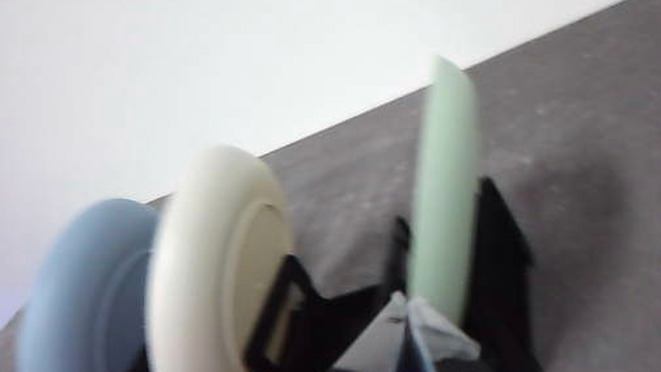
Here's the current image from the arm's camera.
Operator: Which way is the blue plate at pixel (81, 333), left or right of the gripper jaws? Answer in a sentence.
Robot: In the photo, the blue plate is found to the left of the gripper.
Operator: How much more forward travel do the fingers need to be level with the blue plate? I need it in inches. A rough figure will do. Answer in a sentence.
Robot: In the pointing direction, the distance still to close between the jaws and the blue plate is 9 inches.
